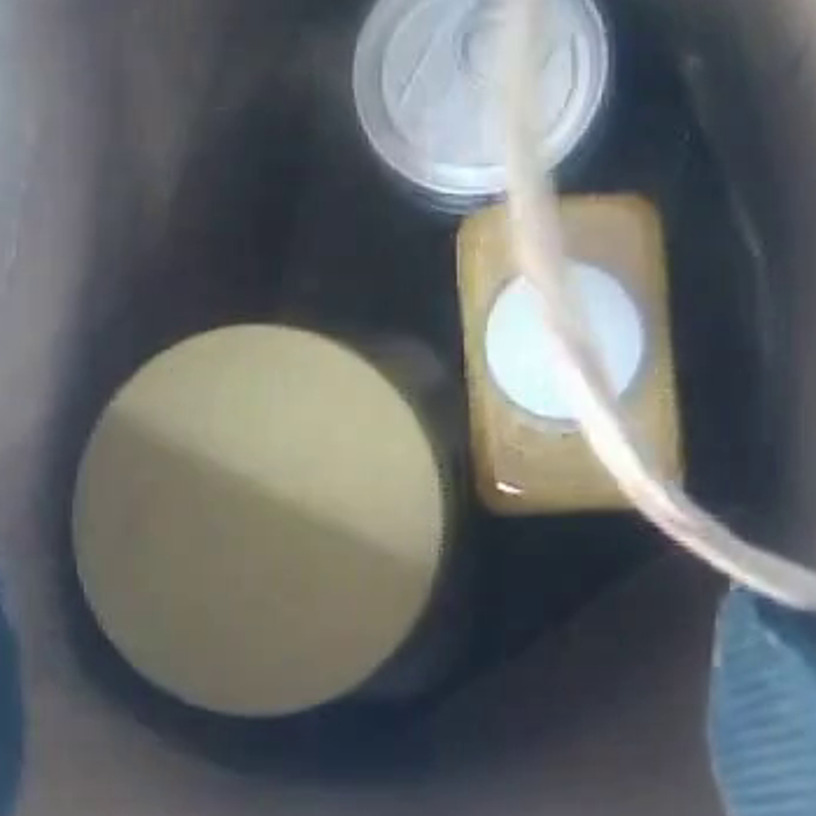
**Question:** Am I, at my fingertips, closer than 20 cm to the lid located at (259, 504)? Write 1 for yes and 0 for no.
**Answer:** 1

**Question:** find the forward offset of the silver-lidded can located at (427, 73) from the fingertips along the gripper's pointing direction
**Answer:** 214 mm

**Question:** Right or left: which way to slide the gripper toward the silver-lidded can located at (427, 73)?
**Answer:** right

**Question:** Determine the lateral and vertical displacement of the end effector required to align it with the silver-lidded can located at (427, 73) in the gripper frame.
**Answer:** 18 mm to the right; 34 mm up

